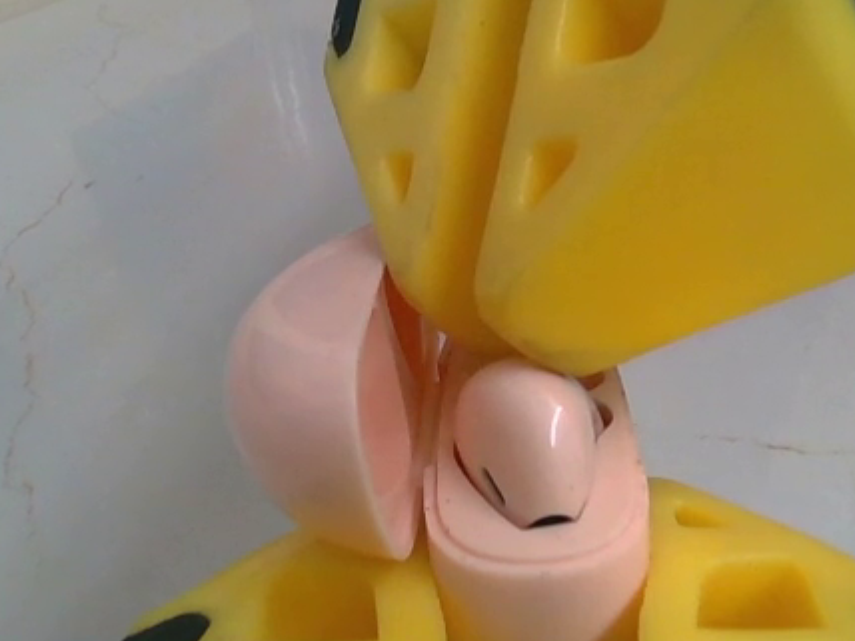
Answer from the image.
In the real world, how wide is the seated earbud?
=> approximately 1.3 cm
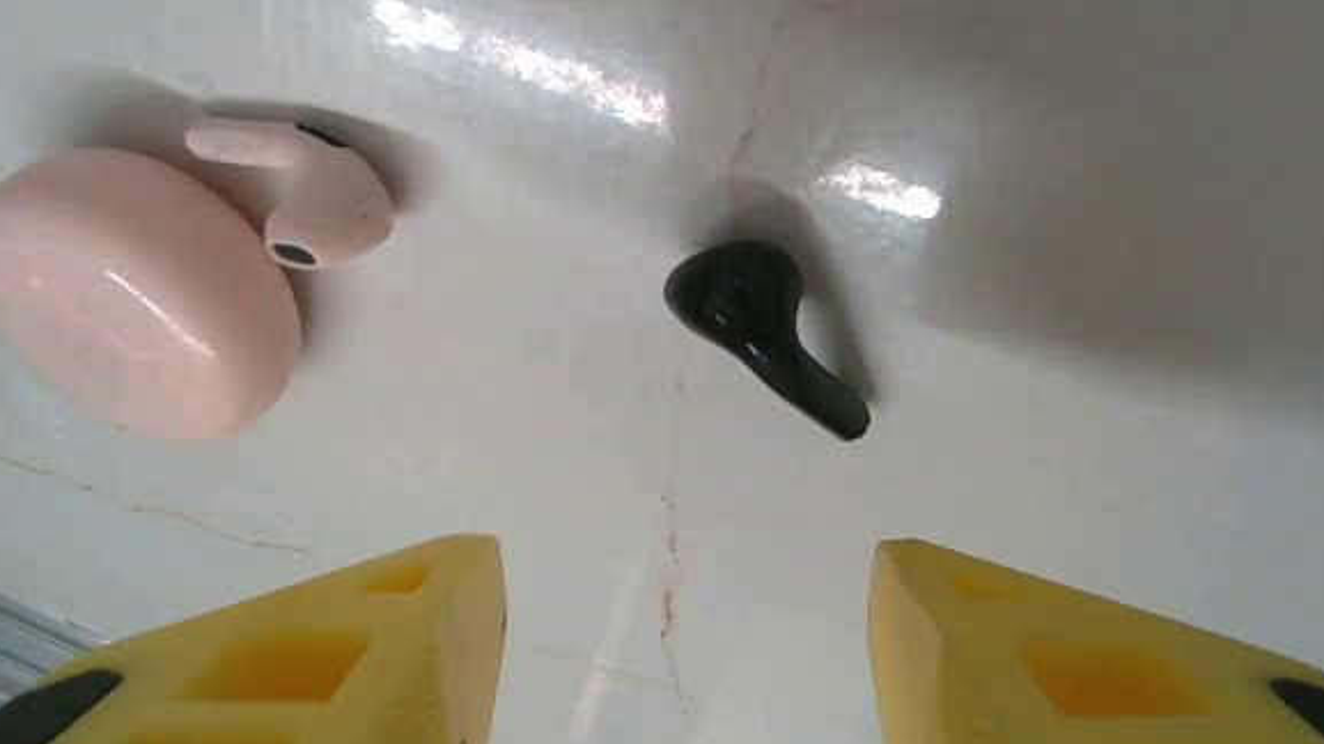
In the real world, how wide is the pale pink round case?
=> approximately 4.7 cm
